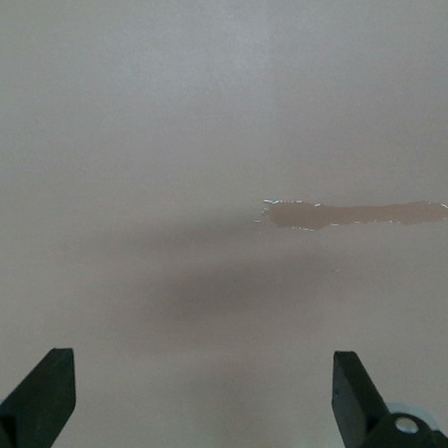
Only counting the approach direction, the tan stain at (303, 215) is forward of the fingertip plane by 17.0in.
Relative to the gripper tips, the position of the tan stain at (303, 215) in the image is higher.
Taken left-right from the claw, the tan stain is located 4.1in to the right.
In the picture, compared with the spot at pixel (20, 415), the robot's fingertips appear higher.
